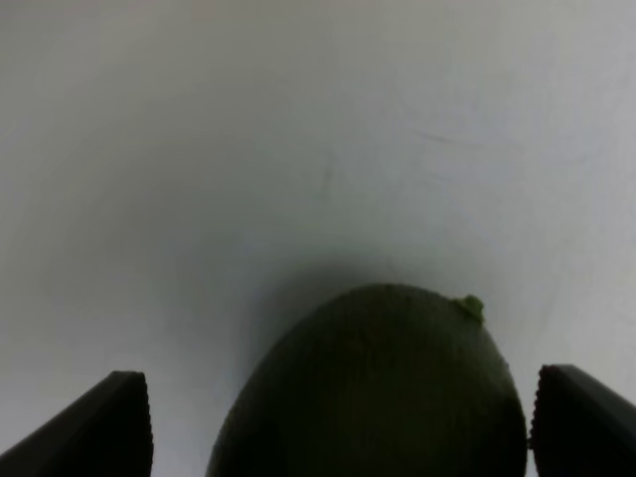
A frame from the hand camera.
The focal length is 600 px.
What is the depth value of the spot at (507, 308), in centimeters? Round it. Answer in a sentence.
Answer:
The range from the camera to the spot at (507, 308) is 15 centimeters.
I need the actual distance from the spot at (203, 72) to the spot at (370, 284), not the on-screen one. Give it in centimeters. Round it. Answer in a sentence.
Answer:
The actual distance between the spot at (203, 72) and the spot at (370, 284) is close to 6 centimeters.
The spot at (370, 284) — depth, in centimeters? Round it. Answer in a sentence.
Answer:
Measured from the camera, the spot at (370, 284) is 14 centimeters away.
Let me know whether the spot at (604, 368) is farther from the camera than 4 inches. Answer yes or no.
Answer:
yes
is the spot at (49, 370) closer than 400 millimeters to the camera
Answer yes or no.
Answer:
yes
